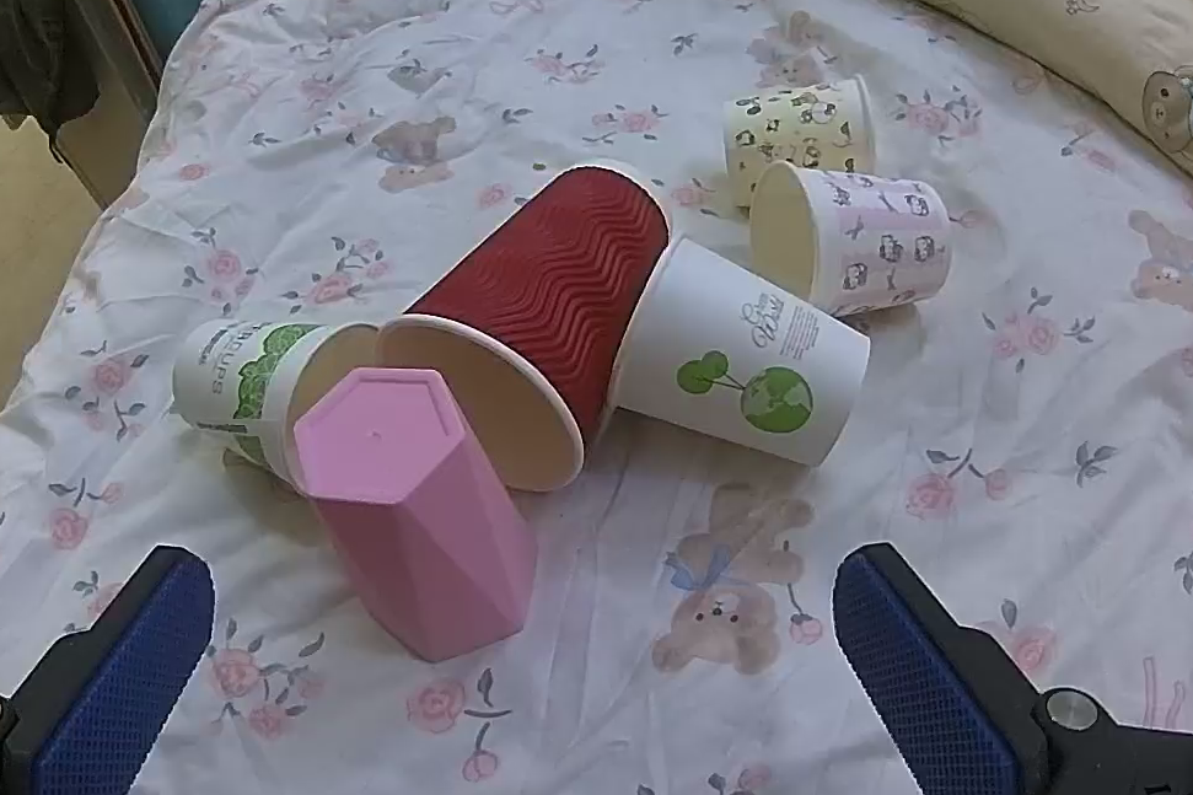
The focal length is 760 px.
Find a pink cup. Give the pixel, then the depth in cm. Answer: (417, 522), 19.9 cm
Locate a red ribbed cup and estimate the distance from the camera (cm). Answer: (539, 320), 25.3 cm
